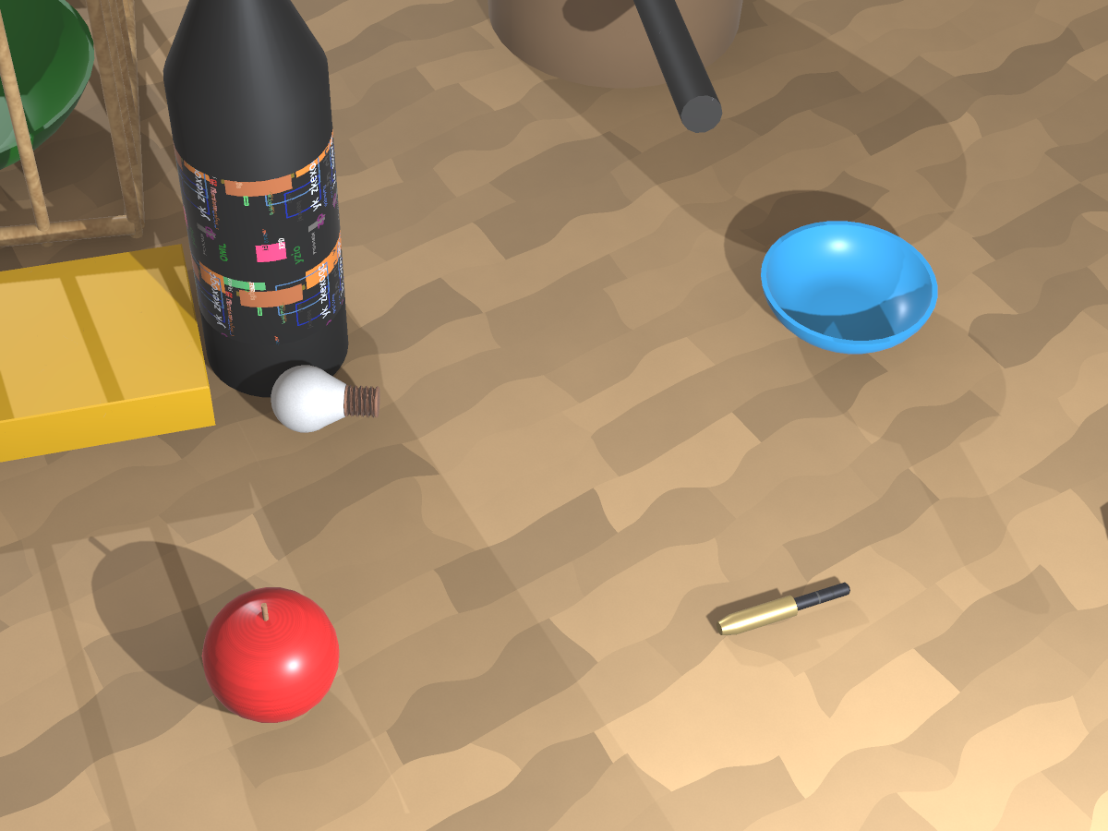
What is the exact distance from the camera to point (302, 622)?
810 millimetres

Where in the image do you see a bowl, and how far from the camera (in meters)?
(849, 286), 1.032 meters

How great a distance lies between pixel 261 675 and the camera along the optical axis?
79.8 cm

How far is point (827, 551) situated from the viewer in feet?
2.99

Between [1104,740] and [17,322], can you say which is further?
[17,322]

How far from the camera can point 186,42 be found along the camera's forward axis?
2.707 feet

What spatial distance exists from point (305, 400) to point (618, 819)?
268 mm

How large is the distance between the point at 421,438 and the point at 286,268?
117 millimetres

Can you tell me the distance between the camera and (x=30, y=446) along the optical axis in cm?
92.9

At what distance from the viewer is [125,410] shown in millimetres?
928

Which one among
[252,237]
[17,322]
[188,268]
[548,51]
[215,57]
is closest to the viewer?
[215,57]

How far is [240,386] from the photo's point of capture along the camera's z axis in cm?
96.6

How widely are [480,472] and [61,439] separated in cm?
21.3

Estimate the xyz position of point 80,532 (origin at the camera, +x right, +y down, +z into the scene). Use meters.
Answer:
(-0.233, 0.058, 0.905)

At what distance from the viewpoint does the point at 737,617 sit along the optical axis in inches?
34.32

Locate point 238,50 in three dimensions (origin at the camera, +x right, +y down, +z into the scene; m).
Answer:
(-0.140, -0.162, 0.815)

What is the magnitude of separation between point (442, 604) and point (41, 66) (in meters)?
0.46

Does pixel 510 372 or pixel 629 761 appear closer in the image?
pixel 629 761
